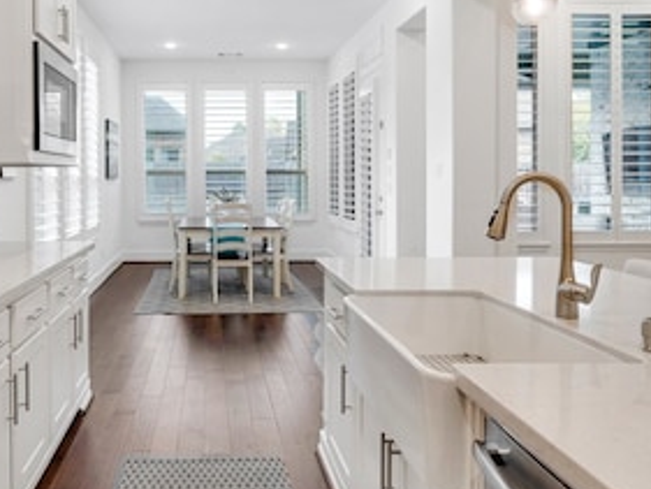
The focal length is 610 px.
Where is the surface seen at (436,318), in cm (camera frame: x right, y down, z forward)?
(33, 23, 207)

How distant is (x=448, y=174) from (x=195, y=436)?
240 centimetres

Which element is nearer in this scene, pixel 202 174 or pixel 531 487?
pixel 531 487

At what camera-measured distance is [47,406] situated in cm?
236

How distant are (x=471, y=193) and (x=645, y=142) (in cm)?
220

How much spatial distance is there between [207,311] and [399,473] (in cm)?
398

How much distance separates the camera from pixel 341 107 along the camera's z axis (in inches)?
304

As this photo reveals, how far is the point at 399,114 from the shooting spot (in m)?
5.50

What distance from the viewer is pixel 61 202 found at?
15.5 ft

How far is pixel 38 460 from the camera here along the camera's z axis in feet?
7.43

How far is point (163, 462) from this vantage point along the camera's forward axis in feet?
8.61

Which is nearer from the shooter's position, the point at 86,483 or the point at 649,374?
the point at 649,374

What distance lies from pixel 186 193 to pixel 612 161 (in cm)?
503

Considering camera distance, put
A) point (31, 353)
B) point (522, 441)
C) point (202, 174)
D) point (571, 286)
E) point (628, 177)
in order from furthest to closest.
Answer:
1. point (202, 174)
2. point (628, 177)
3. point (31, 353)
4. point (571, 286)
5. point (522, 441)

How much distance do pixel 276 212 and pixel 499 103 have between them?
15.2 feet

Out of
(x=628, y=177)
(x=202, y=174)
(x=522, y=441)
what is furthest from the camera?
(x=202, y=174)

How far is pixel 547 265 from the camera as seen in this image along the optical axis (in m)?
2.65

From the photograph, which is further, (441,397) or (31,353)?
(31,353)

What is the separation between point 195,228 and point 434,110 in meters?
2.65

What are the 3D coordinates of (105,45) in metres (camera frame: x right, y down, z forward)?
(-2.55, -2.30, 6.49)

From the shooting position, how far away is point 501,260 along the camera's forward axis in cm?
270

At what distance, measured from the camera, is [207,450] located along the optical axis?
277 centimetres

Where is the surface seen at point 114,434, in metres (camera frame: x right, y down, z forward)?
(-1.02, 0.89, 2.87)
